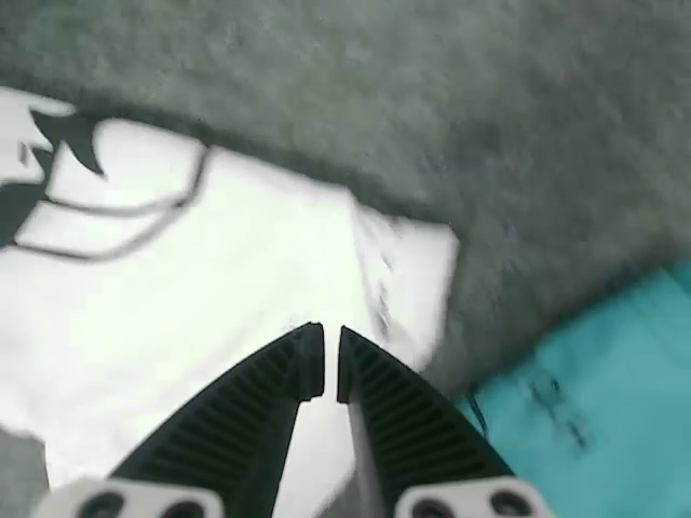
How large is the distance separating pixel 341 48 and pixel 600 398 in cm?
18.6

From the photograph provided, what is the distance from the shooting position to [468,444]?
0.291 ft

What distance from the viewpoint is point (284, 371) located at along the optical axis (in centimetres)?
11.2

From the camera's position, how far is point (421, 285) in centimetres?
19.0

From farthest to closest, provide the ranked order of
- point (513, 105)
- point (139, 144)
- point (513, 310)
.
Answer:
point (513, 310), point (513, 105), point (139, 144)

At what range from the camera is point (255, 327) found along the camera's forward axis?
20.3cm

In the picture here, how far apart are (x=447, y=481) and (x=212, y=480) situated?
38 mm

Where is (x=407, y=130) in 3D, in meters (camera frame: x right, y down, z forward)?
(0.022, -0.054, 0.203)

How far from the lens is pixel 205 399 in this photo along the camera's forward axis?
3.86 inches

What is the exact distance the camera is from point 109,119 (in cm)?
19.5

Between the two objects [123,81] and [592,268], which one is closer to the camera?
[123,81]

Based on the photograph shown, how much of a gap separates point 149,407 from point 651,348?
21.8 centimetres

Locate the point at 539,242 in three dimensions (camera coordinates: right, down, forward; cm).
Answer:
(8.2, -0.8, 21.9)

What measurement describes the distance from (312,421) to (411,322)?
3.09 inches

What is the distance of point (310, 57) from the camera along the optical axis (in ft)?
0.636

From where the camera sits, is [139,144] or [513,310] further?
[513,310]

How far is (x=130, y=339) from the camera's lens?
8.11 inches

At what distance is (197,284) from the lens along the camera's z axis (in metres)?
0.199

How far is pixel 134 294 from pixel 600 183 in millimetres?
204

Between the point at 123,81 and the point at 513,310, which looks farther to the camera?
the point at 513,310

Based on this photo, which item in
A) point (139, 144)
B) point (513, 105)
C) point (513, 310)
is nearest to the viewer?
point (139, 144)

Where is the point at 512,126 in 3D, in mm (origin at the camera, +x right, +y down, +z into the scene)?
(66, -56, 205)

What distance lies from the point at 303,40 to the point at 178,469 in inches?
6.50
